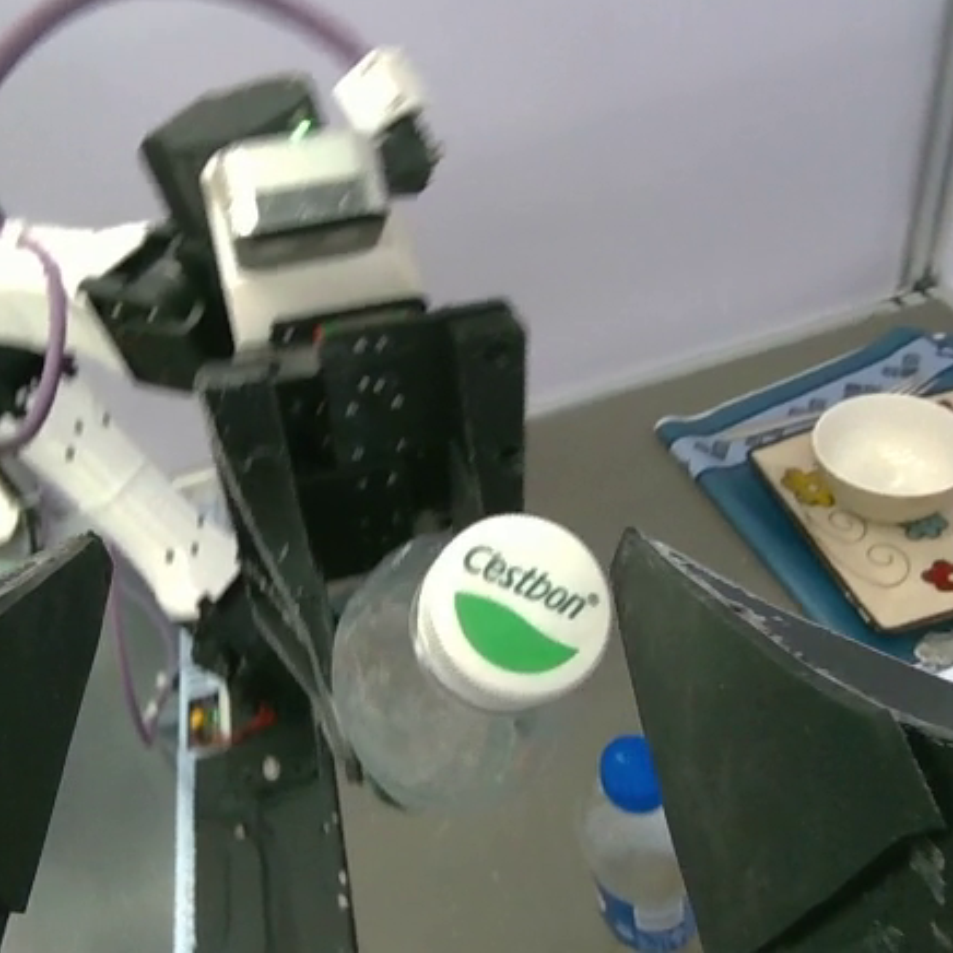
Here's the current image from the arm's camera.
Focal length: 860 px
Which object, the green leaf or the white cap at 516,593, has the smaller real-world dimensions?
green leaf
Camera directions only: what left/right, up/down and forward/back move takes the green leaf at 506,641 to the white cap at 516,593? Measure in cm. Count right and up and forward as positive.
(0.2, 0.7, 0.4)
